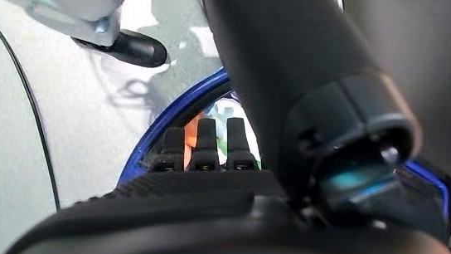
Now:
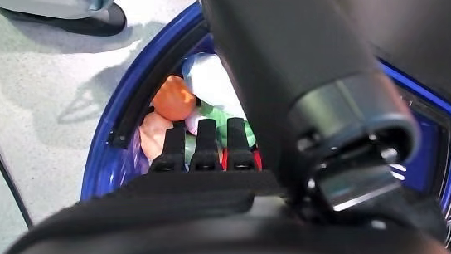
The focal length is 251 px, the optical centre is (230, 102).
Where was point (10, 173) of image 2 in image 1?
[53, 168]
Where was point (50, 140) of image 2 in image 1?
[90, 146]
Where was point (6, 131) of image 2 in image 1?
[57, 133]
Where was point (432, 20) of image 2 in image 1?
[434, 94]
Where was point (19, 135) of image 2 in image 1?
[67, 138]
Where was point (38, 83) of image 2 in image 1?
[89, 98]
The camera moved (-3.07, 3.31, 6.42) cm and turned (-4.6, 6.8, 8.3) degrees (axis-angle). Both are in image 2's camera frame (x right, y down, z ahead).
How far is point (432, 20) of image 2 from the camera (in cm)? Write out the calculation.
Match in image 1: (434, 94)
Lens distortion: small
Without the rotation = (434, 94) rotated by (4.6, -6.8, -8.3) degrees = (386, 50)
Shift in x = 386 − 432 = -46 px
Pixels from centre = 386 − 230 = 156 px
Depth = (focal length × move right − pixels from centre × move ahead) / shift = (251 × (-3.07) − 156 × 6.42) / (-46) = (-770.57 − 1001.52) / (-46) = -1772.09 / (-46) = 38.5 cm
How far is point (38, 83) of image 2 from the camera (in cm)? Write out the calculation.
Match in image 1: (89, 98)
Lens distortion: small
Without the rotation = (89, 98) rotated by (4.6, -6.8, -8.3) degrees = (46, 101)
Shift in y = 101 − 83 = 18 px
Pixels from centre = 101 − 102 = -1 px
Depth = (focal length × move down − pixels from centre × move ahead) / shift = (251 × 3.31 − (-1) × 6.42) / 18 = (830.81 − (-6.42)) / 18 = 837.23 / 18 = 46.5 cm
